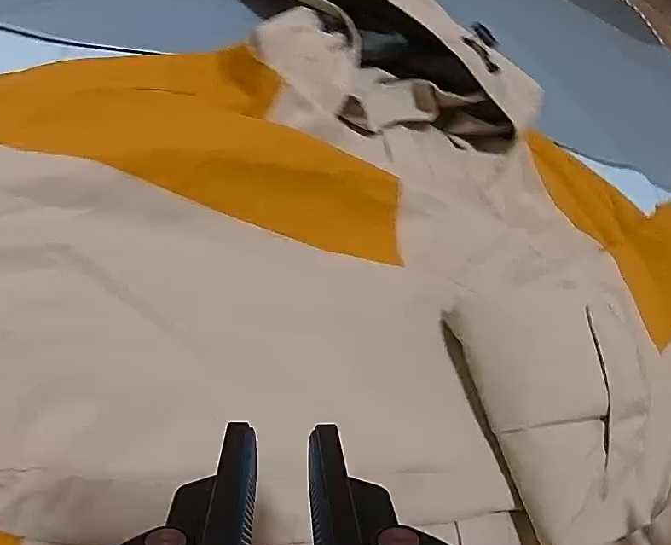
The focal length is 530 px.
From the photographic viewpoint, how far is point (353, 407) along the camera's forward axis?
0.805ft

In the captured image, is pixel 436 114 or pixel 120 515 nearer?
pixel 120 515

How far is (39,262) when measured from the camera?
8.31 inches

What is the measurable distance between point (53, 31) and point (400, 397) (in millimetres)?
361

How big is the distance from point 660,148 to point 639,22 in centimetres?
64.3

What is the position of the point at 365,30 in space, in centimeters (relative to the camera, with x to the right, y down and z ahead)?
(2.7, -19.1, 38.2)

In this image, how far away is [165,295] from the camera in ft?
0.774

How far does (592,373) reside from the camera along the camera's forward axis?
0.857ft

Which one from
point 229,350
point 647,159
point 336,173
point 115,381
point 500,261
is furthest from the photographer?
point 647,159

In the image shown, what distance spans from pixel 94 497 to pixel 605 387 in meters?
0.261

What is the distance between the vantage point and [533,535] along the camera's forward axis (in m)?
0.245

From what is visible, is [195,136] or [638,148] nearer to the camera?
[195,136]

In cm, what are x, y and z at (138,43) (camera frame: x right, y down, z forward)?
(-14.7, -17.9, 35.6)

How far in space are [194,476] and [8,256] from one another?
12.9 cm

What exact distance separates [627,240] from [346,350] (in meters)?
0.305

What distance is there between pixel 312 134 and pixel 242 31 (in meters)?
0.166

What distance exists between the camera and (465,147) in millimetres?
388

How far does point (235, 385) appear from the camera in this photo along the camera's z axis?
22.9 cm

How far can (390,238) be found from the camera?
30.7cm

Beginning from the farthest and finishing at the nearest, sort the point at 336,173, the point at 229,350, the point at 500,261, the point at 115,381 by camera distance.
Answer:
the point at 500,261, the point at 336,173, the point at 229,350, the point at 115,381

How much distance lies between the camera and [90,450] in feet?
0.608

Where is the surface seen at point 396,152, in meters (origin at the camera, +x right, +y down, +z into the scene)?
(0.043, -0.083, 0.355)

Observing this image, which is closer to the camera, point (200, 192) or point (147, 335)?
point (147, 335)
